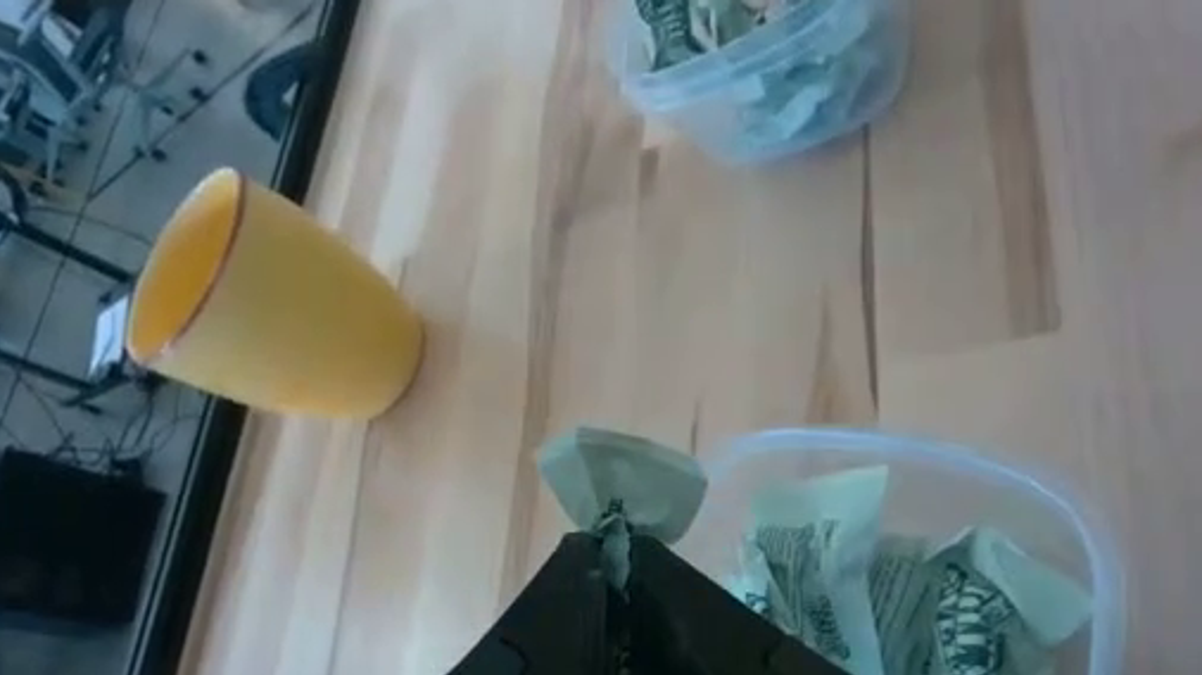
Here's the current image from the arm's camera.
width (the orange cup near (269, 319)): 78 millimeters
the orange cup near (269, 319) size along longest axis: 124 millimeters
